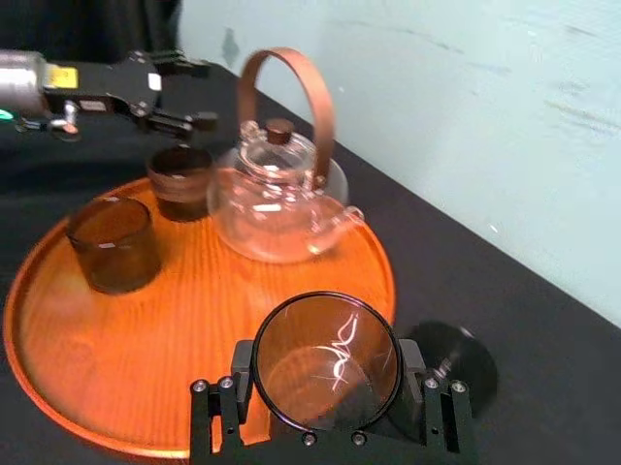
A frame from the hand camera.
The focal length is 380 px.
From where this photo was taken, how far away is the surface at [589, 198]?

It's about 0.355 m away.

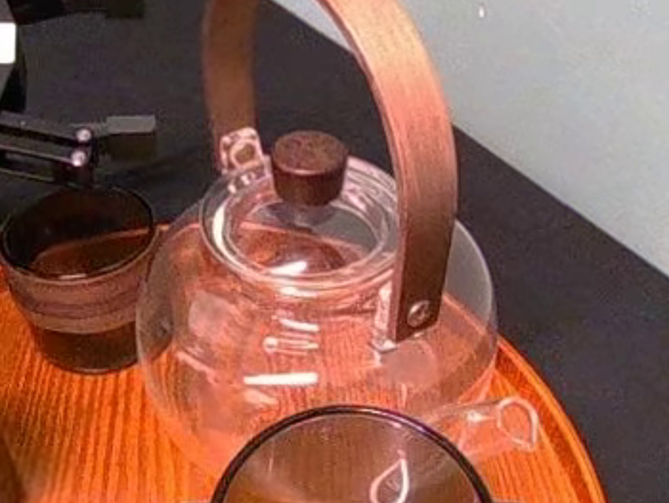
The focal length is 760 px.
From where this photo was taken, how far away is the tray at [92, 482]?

It's about 0.294 m away.

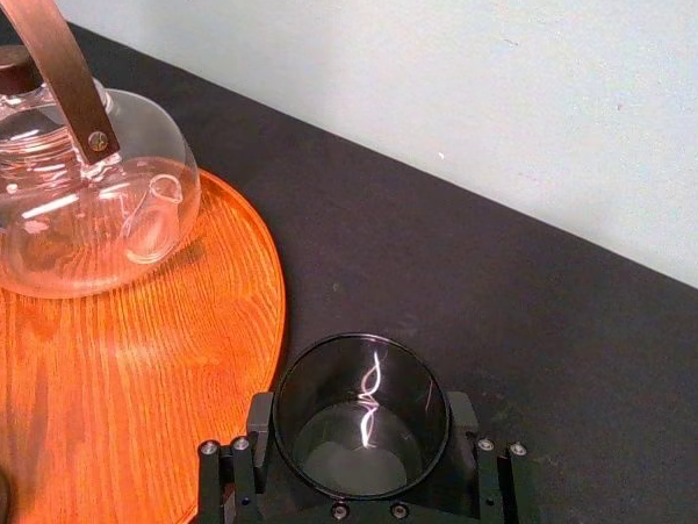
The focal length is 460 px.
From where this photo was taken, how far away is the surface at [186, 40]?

It's about 0.472 m away.

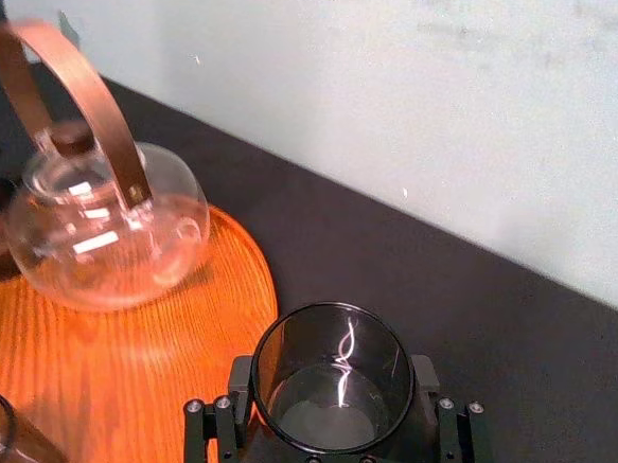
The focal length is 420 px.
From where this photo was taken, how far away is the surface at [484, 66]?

It's about 0.286 m away.

